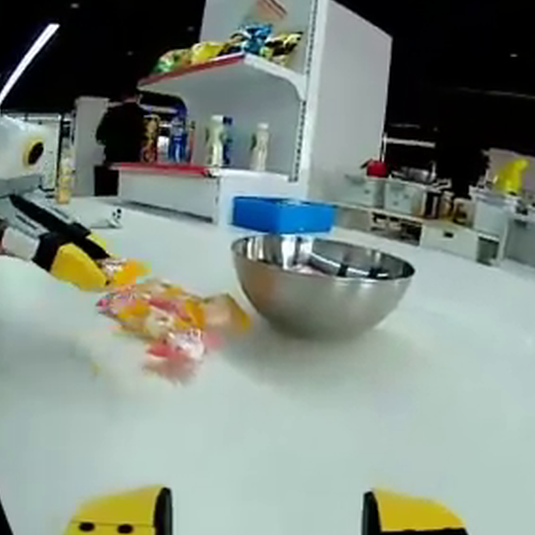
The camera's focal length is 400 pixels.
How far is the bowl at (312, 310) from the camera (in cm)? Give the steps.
True span ≈ 16.0 cm
Edge pixels: (239, 280), (403, 295)
Apparent span = √((403 − 239)² + (295 − 280)²) = 165 px
Distance = focal length × true span / apparent span = 400 × 16.0 / 165 = 38.8 cm
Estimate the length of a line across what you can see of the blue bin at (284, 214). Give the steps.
True span ≈ 32.4 cm
Edge pixels: (231, 213), (334, 218)
Apparent span = √((334 − 231)² + (218 − 213)²) = 103 px
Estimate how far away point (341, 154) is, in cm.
321.2
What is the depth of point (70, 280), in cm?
28.5
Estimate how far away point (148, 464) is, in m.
0.22
